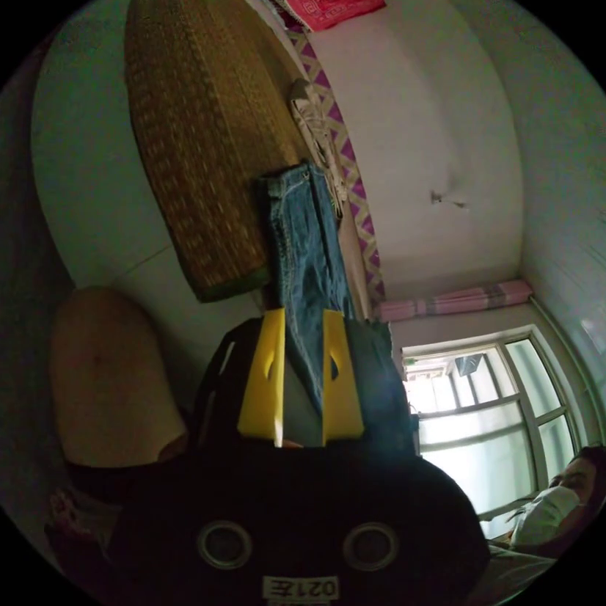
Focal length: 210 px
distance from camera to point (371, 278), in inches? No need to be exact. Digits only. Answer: 93
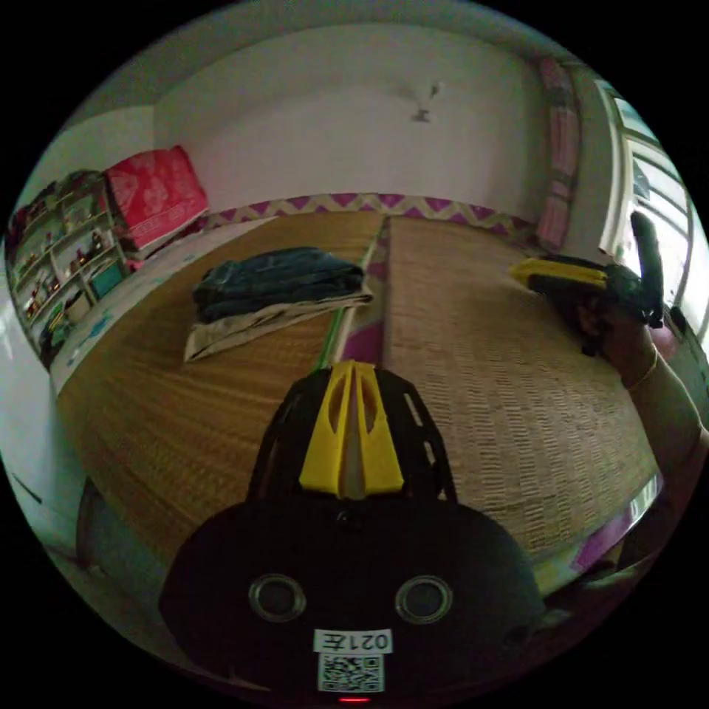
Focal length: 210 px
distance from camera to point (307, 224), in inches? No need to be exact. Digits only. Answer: 44
